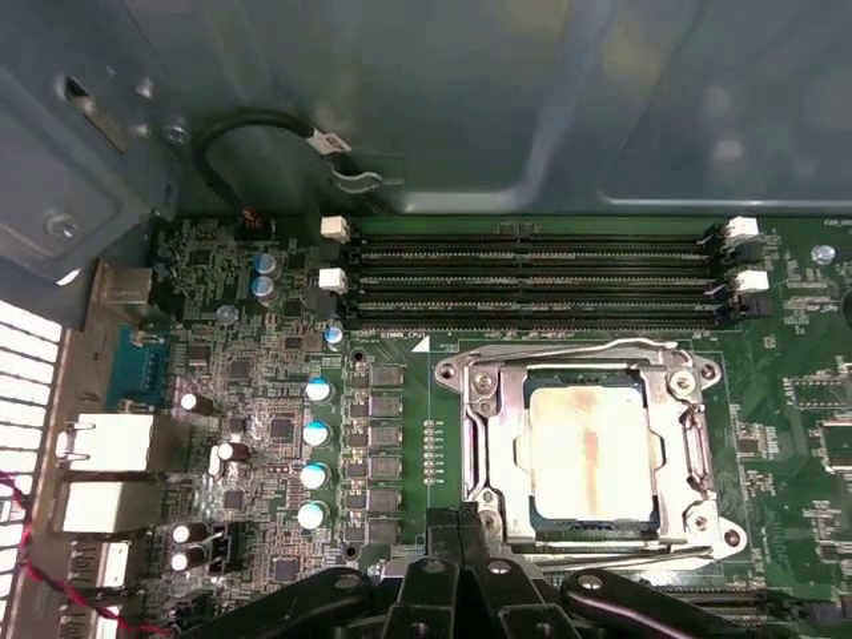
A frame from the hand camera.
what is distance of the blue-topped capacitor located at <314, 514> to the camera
About 6.6 inches.
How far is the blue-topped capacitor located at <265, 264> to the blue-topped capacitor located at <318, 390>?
2.0 inches or so.
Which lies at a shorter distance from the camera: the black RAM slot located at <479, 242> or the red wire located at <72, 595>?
The red wire, it seems.
